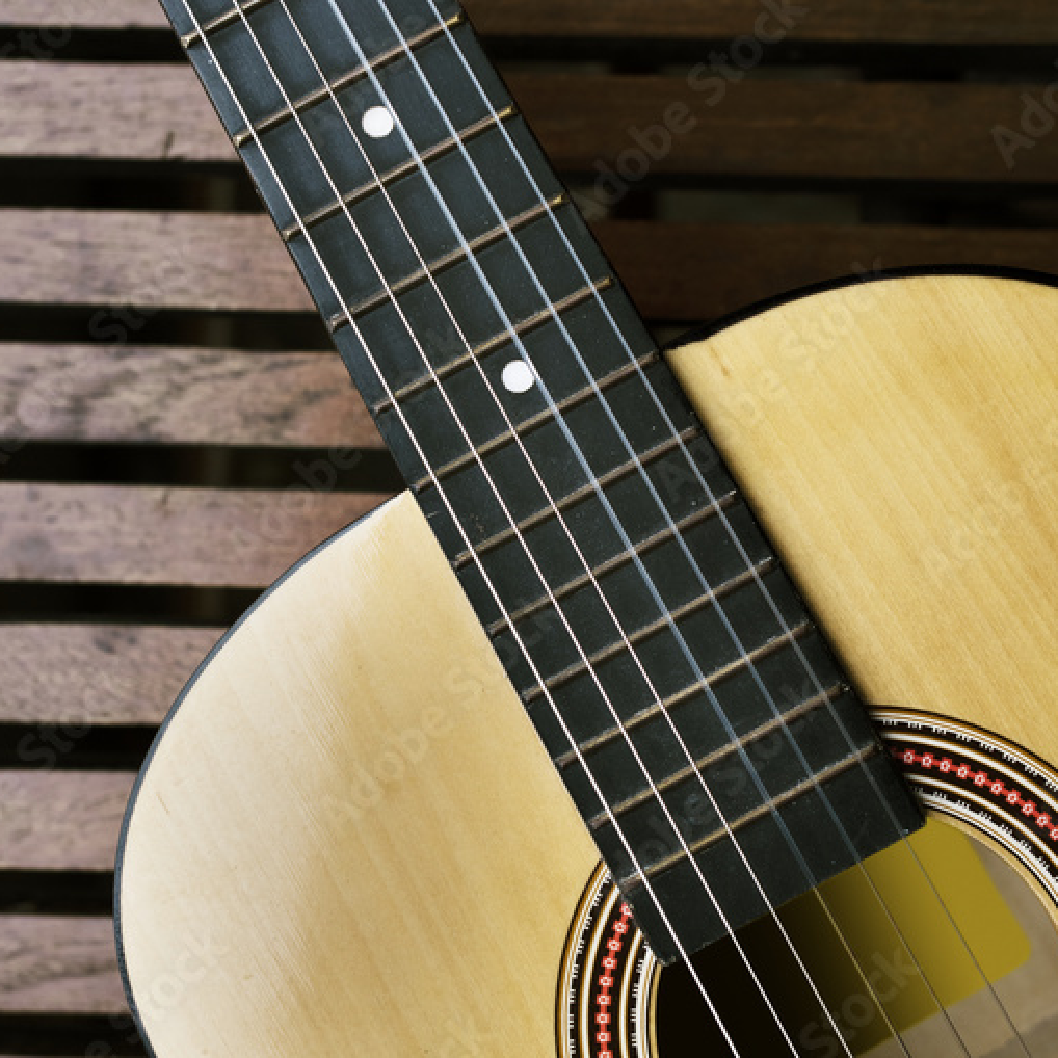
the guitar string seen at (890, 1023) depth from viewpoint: 36.6 cm
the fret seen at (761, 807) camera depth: 33.9 cm
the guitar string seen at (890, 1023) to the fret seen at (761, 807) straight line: 6.7 cm
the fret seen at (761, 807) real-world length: 5.4 cm
